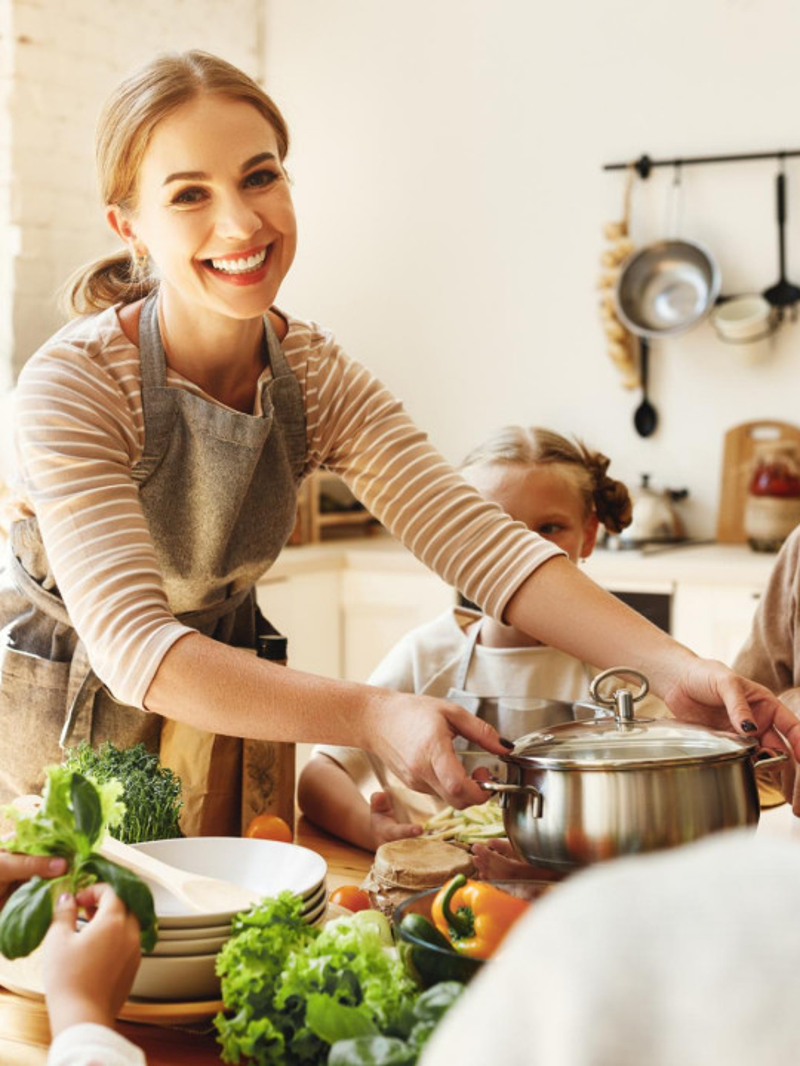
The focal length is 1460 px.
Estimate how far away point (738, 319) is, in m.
4.176
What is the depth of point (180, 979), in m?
1.147
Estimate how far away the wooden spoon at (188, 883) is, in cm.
121.2
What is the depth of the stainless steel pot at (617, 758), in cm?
121.1
